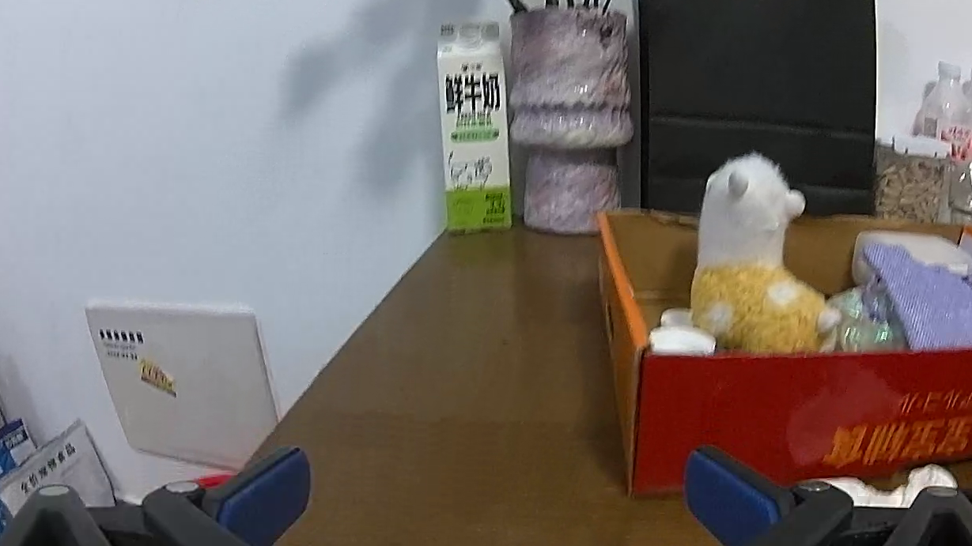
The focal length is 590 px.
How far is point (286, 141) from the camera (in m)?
0.771
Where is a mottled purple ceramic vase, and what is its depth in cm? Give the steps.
Position in the image: (571, 117)
Opposite edges: (513, 122), (630, 118)
Size in the image = √((630 - 513)² + (122 - 118)²) = 117 px
True size ≈ 12.4 cm
Distance = focal length × true size / size in the image = 590 × 12.4 / 117 = 62.5 cm
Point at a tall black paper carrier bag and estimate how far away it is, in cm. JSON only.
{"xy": [757, 69], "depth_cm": 53.6}
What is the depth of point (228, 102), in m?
0.761
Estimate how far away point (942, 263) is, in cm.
33.4
